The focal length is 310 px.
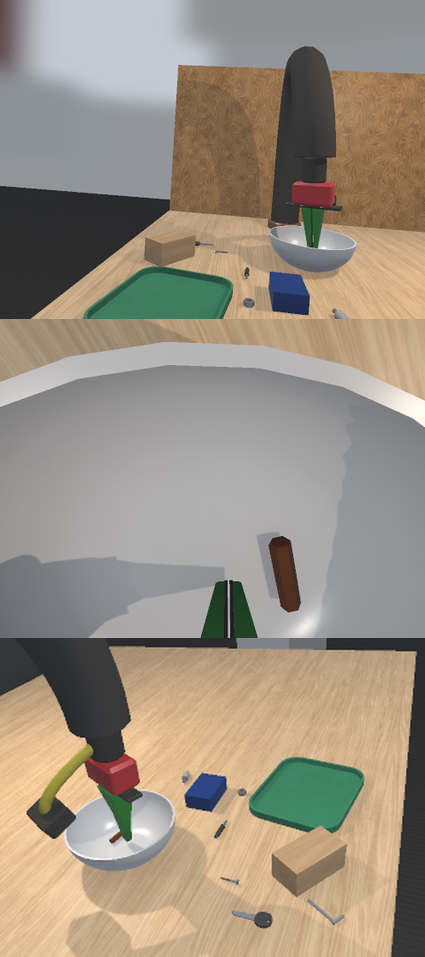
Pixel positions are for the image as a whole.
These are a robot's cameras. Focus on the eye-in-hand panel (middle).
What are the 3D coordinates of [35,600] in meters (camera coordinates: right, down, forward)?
(-0.059, 0.041, 0.106)

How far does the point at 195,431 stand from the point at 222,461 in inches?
0.68

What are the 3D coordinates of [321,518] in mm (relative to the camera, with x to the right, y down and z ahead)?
(39, 14, 107)

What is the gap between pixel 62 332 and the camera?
3.60 inches

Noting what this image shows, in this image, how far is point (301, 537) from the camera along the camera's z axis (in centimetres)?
11.3

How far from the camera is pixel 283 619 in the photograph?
0.419ft

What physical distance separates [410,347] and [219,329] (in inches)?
2.36

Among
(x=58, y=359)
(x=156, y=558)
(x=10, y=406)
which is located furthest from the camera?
(x=156, y=558)

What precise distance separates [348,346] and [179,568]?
9.7 cm

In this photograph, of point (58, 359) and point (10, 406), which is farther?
point (58, 359)

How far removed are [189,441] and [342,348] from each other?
55mm

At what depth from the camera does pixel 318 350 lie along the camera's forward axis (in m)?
0.093

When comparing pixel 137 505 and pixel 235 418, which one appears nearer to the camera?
pixel 235 418

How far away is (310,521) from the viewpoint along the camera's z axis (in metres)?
0.110

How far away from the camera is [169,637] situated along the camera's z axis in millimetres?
131

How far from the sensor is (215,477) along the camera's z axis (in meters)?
0.104

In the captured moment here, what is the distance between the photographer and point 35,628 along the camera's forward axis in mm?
108

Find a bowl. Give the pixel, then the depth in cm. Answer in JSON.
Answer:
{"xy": [209, 496], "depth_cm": 10.8}
